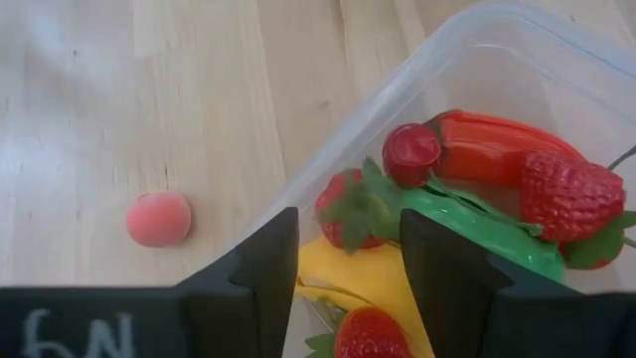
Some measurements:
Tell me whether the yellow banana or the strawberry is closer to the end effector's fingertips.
It's the yellow banana that's closer.

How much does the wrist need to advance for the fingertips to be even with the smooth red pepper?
Roughly 3.2 cm.

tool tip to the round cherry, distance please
Roughly 4.5 cm.

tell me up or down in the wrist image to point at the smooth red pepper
Shift up.

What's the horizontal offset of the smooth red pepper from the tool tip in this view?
About 6.4 cm to the right, I think.

